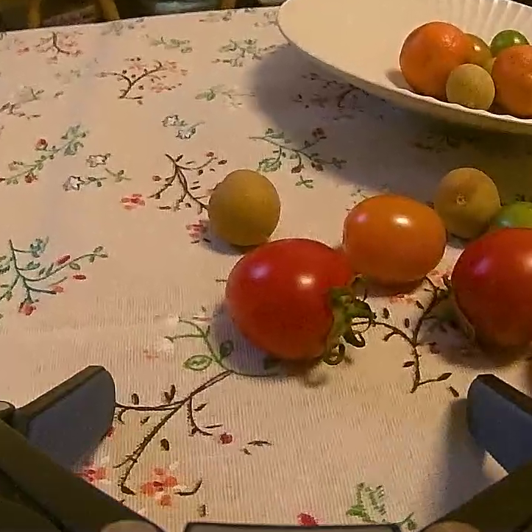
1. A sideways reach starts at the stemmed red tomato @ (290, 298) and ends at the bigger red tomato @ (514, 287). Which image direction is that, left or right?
right
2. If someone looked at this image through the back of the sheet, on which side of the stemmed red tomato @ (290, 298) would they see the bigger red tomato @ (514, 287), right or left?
left
